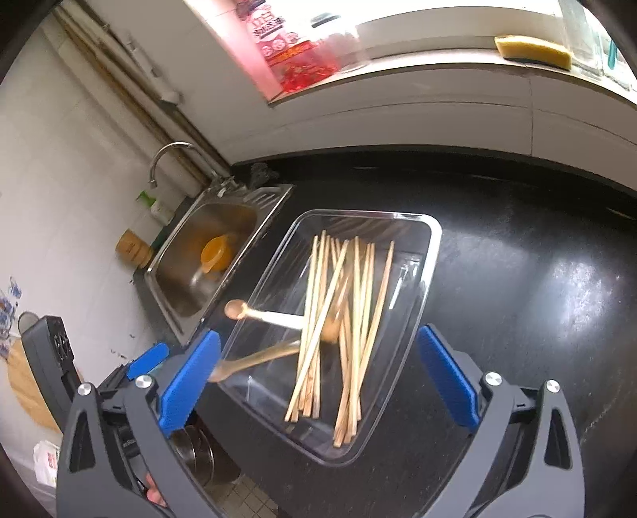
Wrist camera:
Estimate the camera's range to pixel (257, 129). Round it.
50 cm
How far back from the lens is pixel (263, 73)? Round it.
37 cm
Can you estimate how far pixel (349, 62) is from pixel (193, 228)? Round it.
70 cm
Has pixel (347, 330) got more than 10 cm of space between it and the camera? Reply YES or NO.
YES
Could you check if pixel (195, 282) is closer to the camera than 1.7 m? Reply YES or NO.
YES
